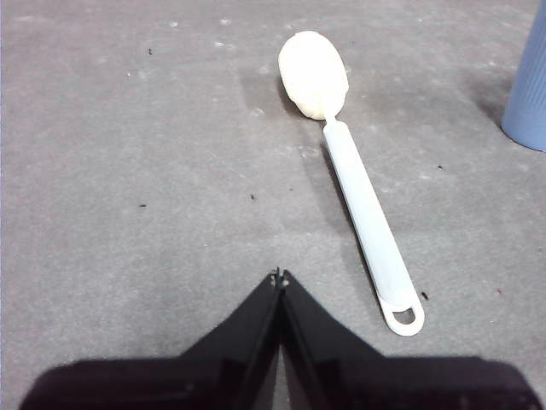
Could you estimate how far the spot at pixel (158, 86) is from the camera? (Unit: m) Looks like 0.369 metres.
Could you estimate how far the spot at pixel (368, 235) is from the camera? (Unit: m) Looks like 0.226 metres.
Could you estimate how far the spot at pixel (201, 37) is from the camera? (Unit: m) Looks like 0.455 metres.
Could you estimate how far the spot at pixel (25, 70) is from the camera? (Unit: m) Looks like 0.383 metres.
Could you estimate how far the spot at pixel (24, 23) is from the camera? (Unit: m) Looks like 0.468 metres.
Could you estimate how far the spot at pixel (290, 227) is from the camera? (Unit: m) Looks like 0.245 metres.
